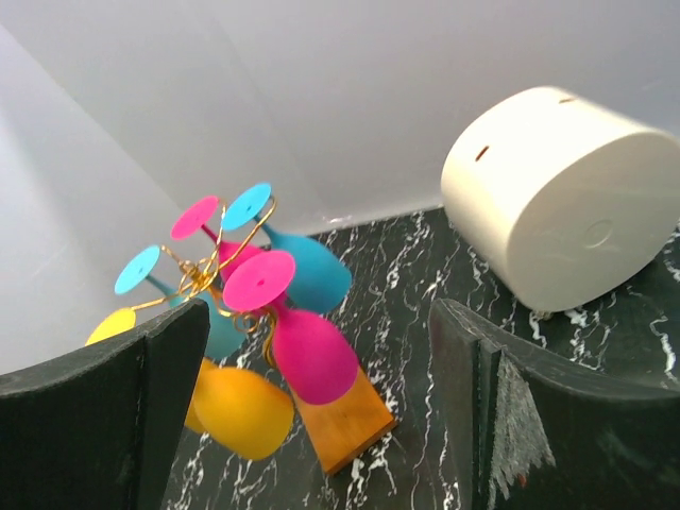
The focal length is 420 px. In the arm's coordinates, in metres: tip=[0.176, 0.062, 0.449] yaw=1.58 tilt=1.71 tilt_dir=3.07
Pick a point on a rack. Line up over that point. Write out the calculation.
Rack: pixel (197, 278)
Where the gripper would land: below the picture
Offset right in the picture ≈ -0.235 m
Offset up in the picture ≈ 0.242 m
Picture right, in the arm's axes = (cos(yaw), sin(yaw)) = (cos(1.58), sin(1.58)) = (-0.009, 1.000)
Picture up, in the arm's axes = (-sin(yaw), cos(yaw)) = (-1.000, -0.009)
Move = offset right · picture right + offset up · picture up = -0.235 · (-0.009, 1.000) + 0.242 · (-1.000, -0.009) = (-0.240, -0.237) m
Target = tip + move = (0.176, 0.062) + (-0.240, -0.237) = (-0.064, -0.175) m
Length of the move = √((-0.240)² + (-0.237)²) = 0.337 m
Lined up already (within 0.02 m)? 0.337 ≥ 0.02, so no
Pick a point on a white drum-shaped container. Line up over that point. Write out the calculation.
White drum-shaped container: pixel (563, 197)
Where the gripper would land: below the picture
Offset right in the picture ≈ 0.154 m
Offset up in the picture ≈ 0.259 m
Picture right, in the arm's axes = (cos(yaw), sin(yaw)) = (cos(1.58), sin(1.58)) = (-0.009, 1.000)
Picture up, in the arm's axes = (-sin(yaw), cos(yaw)) = (-1.000, -0.009)
Move = offset right · picture right + offset up · picture up = 0.154 · (-0.009, 1.000) + 0.259 · (-1.000, -0.009) = (-0.260, 0.152) m
Target = tip + move = (0.176, 0.062) + (-0.260, 0.152) = (-0.084, 0.214) m
Length of the move = √((-0.260)² + 0.152²) = 0.301 m
Lined up already (within 0.02 m)? 0.301 ≥ 0.02, so no
